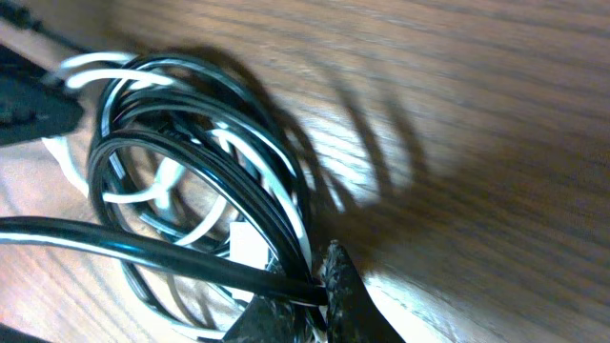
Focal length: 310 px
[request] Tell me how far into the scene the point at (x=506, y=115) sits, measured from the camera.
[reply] ~3.0 inches
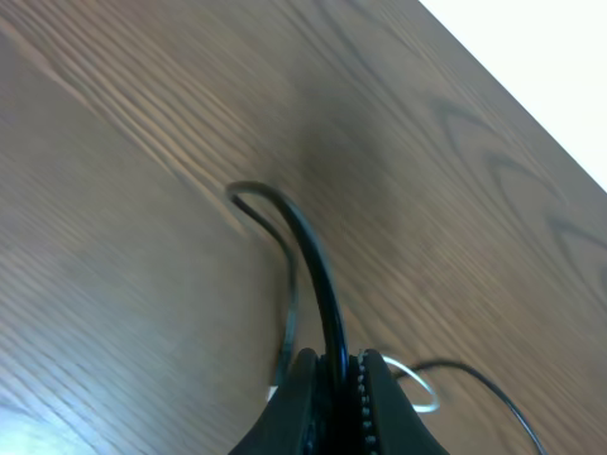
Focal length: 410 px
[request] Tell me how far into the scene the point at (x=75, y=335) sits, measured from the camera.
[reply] ~11.9 inches
